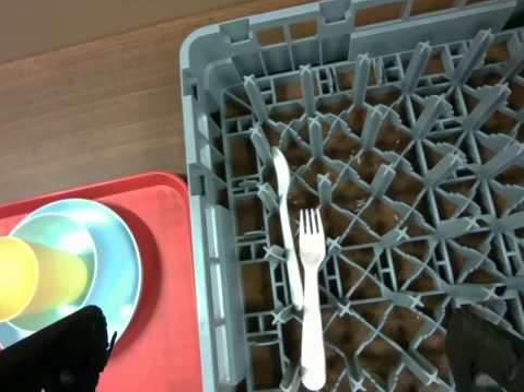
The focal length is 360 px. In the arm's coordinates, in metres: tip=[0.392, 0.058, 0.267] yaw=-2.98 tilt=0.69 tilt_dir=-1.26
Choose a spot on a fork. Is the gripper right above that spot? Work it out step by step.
Fork: at (310, 284)
Where the gripper would land: (308, 297)
Error right in the image ~ 0.001 m
Error up in the image ~ 0.012 m
Image right, in the arm's axes = (cos(yaw), sin(yaw)) = (cos(-2.98), sin(-2.98)) = (-0.987, -0.161)
Image up, in the arm's axes = (-sin(yaw), cos(yaw)) = (0.161, -0.987)
Move = error right * image right + error up * image up = 0.001 * (-0.987, -0.161) + 0.012 * (0.161, -0.987) = (0.001, -0.012) m
New position = tip + move = (0.392, 0.058) + (0.001, -0.012) = (0.393, 0.046) m
Distance to move = sqrt(0.001**2 + (-0.012)**2) = 0.012 m
Lined up (within 0.02 m)? 0.012 < 0.02, so yes
